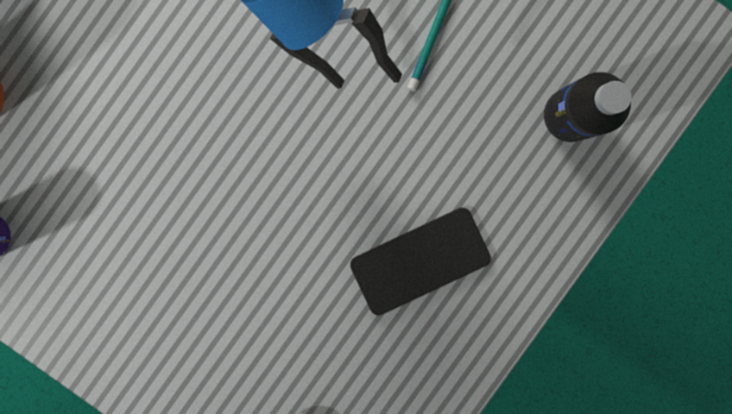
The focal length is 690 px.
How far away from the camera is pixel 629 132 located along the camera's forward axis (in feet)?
2.587

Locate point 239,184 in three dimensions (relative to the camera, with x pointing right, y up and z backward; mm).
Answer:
(-144, 26, -789)

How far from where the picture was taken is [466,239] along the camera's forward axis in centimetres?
78.2

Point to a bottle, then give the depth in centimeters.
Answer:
[588, 108], 67.2 centimeters

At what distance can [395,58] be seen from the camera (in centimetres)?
78.7

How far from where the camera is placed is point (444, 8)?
0.776m

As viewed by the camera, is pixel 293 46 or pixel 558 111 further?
pixel 558 111

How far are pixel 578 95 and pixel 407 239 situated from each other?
24.1 cm

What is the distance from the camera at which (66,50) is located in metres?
0.787

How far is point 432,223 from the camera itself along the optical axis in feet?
2.564

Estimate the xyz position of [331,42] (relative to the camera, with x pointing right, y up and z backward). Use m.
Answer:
(-0.040, 0.187, -0.787)

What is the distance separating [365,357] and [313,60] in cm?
33.8

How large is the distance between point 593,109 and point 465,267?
22.6cm

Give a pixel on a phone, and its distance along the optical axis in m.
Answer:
[420,261], 0.782 m

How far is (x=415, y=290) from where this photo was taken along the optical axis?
78.3cm

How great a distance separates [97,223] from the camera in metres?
0.790

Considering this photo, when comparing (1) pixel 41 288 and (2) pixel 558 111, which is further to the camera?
(1) pixel 41 288

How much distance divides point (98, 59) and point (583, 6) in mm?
555

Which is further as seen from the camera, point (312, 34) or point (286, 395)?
point (286, 395)
